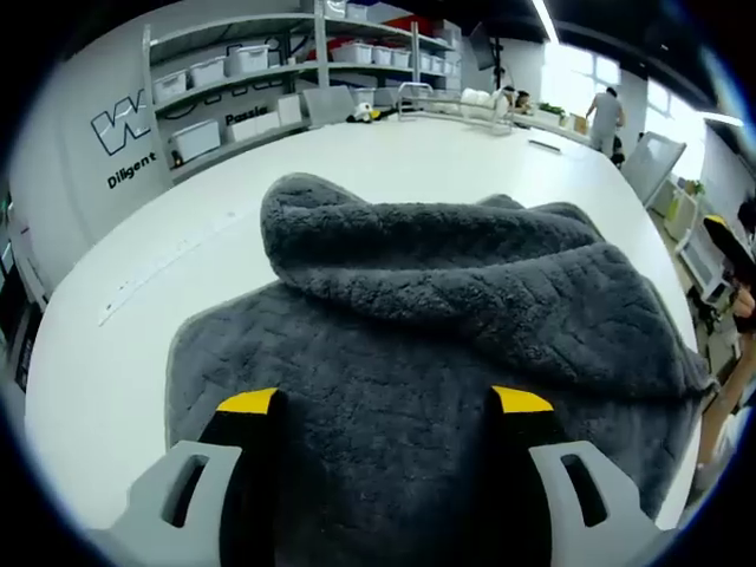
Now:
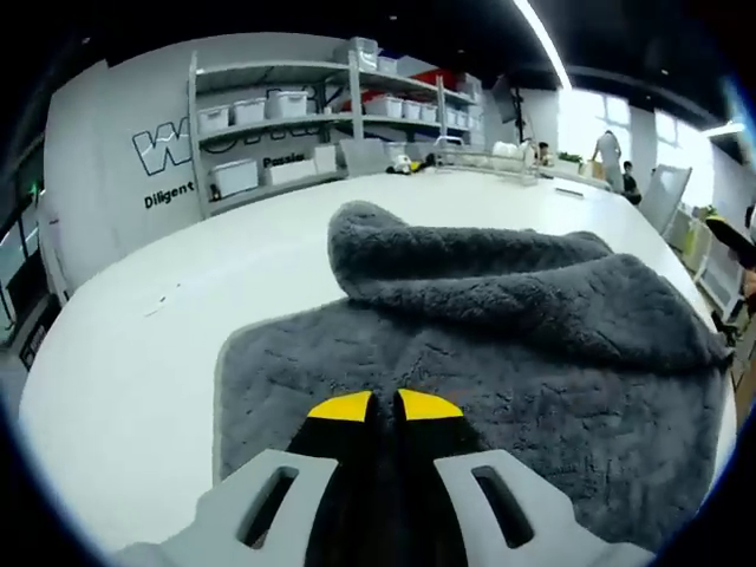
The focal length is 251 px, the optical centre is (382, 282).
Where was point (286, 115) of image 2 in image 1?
[247, 70]
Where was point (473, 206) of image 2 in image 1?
[427, 161]
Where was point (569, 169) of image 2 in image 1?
[550, 120]
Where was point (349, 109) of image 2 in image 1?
[314, 58]
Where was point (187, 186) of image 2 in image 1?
[148, 157]
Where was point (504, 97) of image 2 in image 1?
[482, 46]
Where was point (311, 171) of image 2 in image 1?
[274, 124]
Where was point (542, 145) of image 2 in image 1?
[522, 94]
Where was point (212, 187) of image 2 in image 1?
[173, 154]
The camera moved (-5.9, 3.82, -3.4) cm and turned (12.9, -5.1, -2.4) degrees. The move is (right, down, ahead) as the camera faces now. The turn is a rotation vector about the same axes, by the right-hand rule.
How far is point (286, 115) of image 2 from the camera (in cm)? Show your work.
Match in image 1: (247, 70)
Lens distortion: too large to triangulate
Estimated depth ≈ 162.0 cm
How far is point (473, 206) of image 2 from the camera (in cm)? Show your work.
Match in image 1: (427, 161)
Lens distortion: too large to triangulate
Estimated depth ≈ 47.0 cm
